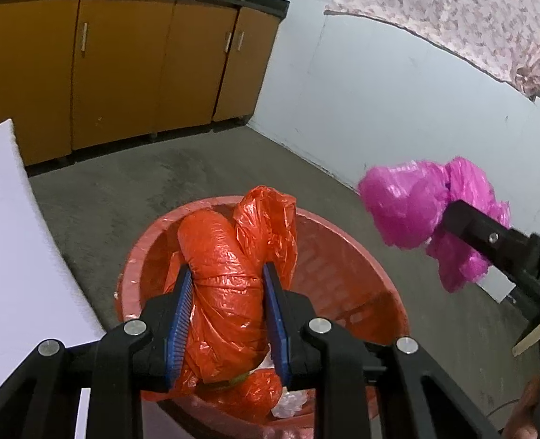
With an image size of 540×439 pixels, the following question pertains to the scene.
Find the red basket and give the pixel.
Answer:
[353,265]

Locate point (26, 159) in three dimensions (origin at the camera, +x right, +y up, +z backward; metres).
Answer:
(-0.905, 0.211, -0.789)

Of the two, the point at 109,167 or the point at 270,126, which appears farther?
the point at 270,126

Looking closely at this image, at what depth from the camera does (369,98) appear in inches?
51.99

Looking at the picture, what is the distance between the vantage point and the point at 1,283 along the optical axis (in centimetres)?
14.5

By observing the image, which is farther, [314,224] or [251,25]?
[251,25]

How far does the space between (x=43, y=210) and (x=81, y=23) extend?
67.2cm

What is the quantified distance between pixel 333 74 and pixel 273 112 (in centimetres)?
45.2

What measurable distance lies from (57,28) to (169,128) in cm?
75.0

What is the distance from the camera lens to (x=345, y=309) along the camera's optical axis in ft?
1.123

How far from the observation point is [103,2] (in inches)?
26.21

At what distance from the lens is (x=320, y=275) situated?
370 mm

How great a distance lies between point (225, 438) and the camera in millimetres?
145

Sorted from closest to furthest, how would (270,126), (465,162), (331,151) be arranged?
(465,162) → (331,151) → (270,126)

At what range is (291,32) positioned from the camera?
1.398 meters

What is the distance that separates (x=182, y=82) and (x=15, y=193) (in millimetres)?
1163

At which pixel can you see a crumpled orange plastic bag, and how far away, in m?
(230, 265), 0.107 m

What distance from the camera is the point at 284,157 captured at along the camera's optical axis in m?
1.626

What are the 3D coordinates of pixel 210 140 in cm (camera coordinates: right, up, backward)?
(-32.0, 42.9, -150.6)
